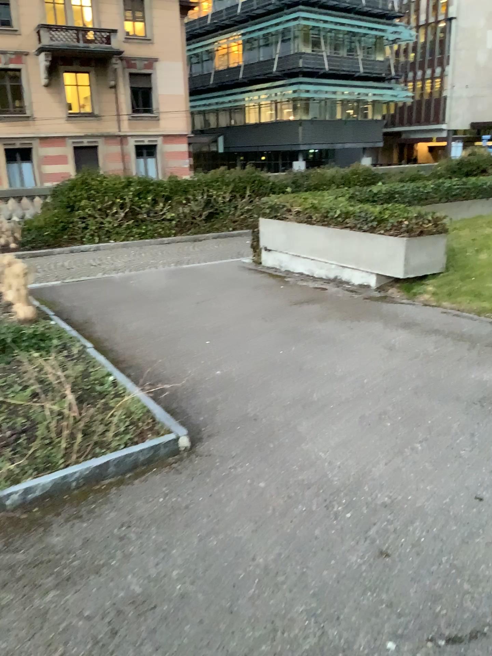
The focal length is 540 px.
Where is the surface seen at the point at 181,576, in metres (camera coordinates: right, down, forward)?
(-0.22, 0.90, 1.91)

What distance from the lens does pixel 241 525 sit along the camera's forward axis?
216cm

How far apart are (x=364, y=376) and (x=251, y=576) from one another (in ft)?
6.16

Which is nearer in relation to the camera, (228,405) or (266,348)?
(228,405)

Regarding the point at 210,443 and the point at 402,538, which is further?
the point at 210,443

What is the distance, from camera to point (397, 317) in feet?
15.4

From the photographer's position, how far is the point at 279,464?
258cm

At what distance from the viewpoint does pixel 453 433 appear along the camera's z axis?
9.12 ft

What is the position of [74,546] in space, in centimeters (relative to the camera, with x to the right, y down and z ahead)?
(-65, 86, 208)

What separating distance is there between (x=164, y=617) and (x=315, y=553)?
582mm

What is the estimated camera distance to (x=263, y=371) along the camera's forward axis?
12.2 feet

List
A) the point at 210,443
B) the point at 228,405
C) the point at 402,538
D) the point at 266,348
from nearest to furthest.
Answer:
the point at 402,538 < the point at 210,443 < the point at 228,405 < the point at 266,348

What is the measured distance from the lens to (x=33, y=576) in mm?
1940

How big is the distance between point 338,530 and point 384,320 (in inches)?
110

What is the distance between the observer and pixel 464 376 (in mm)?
3465

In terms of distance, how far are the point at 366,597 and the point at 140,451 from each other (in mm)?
1223

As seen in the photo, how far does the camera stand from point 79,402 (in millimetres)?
3209

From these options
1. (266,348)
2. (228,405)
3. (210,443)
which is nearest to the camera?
(210,443)

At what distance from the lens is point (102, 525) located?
7.19 feet

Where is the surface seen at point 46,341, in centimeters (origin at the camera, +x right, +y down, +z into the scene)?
(-150, 15, 411)

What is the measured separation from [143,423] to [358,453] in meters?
1.15

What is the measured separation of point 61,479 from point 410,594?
1.51m
